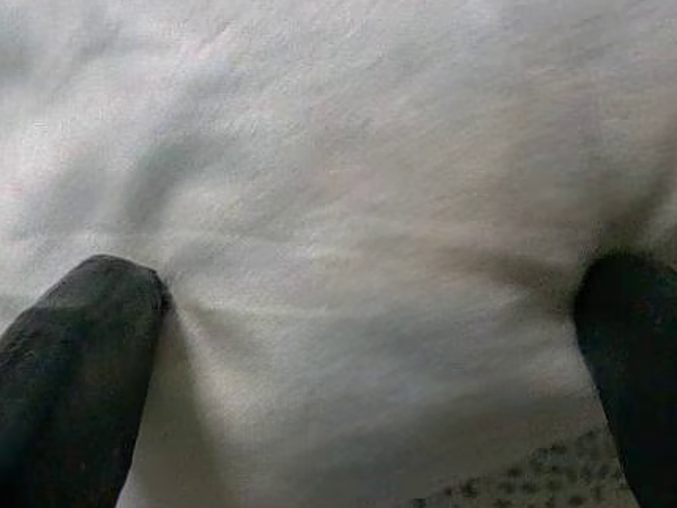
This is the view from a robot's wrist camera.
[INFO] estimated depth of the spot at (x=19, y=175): 11.0 centimetres
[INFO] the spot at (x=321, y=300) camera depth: 8.5 centimetres
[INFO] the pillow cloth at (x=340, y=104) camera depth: 8.1 centimetres
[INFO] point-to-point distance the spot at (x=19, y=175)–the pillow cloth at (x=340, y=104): 6.2 centimetres
